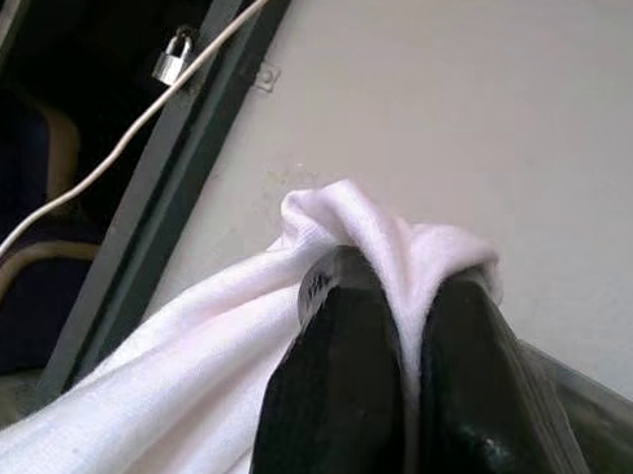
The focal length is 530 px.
From the camera, how far is pixel 125,244?
roughly 862 millimetres
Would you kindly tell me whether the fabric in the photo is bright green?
No, the fabric is white with a slight pinkish tint.
So how far away from us is the white shirt at 194,431 in this picture?
roughly 96 millimetres
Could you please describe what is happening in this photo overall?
A black two-fingered gripper is holding a piece of white, slightly pinkish fabric over a plain pale grey surface. To the left there is a dark frame with a silver padlock and a light-coloured cable crossing it. Beyond the frame, some dark shapes with tan edges can be seen in the shadows.
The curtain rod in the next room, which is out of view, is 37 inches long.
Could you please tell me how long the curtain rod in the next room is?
37 inches
How far from the camera would you say pixel 265,408 is?
roughly 63 millimetres
